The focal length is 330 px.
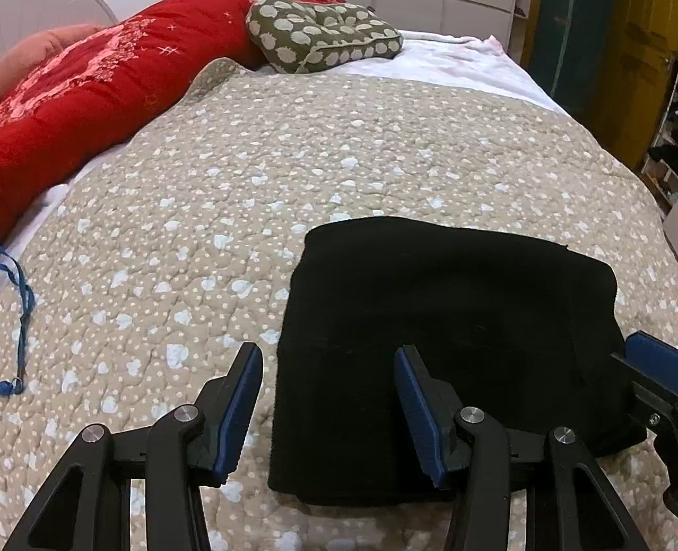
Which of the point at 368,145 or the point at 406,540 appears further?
the point at 368,145

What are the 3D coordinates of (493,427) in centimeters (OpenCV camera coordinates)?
(4.0, 3.9, 7.1)

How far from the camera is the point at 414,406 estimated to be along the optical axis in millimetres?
91

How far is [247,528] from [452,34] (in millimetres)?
2261

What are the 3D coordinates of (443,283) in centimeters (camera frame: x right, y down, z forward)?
(5.2, 0.4, 15.8)

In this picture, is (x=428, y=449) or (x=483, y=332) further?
(x=483, y=332)

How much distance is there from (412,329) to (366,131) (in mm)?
293

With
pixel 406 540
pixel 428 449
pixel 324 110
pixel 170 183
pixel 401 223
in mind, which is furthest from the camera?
pixel 324 110

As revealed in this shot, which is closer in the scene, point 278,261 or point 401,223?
point 401,223

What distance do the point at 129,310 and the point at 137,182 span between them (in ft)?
0.582

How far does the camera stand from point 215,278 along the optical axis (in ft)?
0.706

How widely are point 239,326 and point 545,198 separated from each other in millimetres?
330

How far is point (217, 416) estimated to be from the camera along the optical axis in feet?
0.251

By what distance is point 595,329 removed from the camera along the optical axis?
14.2 cm

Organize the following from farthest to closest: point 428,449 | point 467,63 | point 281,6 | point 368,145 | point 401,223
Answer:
1. point 467,63
2. point 281,6
3. point 368,145
4. point 401,223
5. point 428,449

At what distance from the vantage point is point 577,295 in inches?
6.06

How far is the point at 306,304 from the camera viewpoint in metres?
0.161

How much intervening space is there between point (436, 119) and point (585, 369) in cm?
38.3

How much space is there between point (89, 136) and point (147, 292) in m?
0.304

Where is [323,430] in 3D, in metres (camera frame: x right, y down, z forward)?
(-0.006, 0.062, 0.120)

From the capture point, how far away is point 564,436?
6.4 centimetres

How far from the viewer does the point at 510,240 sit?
172 millimetres

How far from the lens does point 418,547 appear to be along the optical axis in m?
0.113
